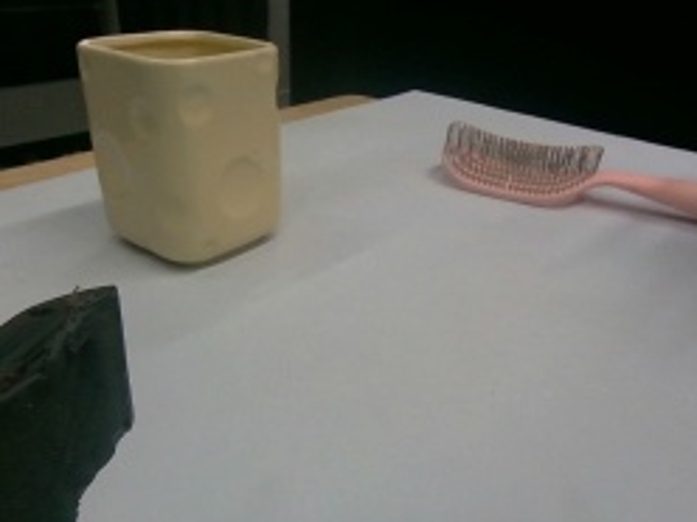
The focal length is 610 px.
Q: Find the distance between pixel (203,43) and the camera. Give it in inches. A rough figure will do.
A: The depth is 14 inches.
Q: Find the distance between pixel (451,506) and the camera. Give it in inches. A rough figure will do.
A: The depth is 8 inches.
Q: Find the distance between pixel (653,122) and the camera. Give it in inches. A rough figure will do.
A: The depth is 34 inches.
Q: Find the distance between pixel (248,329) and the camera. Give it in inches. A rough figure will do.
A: The depth is 11 inches.
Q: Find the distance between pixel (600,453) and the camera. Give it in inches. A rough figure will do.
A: The depth is 9 inches.
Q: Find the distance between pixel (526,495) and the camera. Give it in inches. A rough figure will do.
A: The depth is 8 inches.
